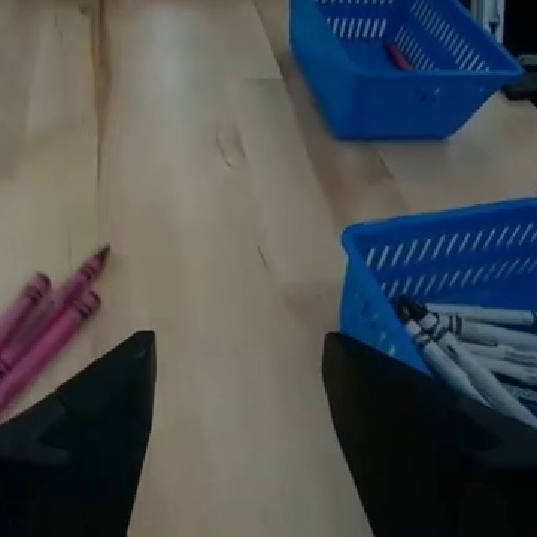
Does the pink crayon @ (88, 270) lie left or right of the jaws? Tell me briefly.
Left for the pink crayon @ (88, 270).
Quick one: depth of the magenta crayon @ (82, 308) (centimetres)? Tell me briefly.
Approximately 22.4 cm.
What side-to-side motion aligns the claw with the magenta crayon @ (82, 308) (centimetres)? Tell me briefly.
About 6.5 cm left.
pointing at the blue basket @ (384, 102): required horizontal and vertical move
Measure in centimetres. Tell me briefly.
It needs 10.2 cm right and 5.3 cm up.
Project the fingertip-to-blue basket @ (384, 102) vector onto the approach axis: how long is it (centimetres)? Tell me briefly.
Approx. 21.8 cm.
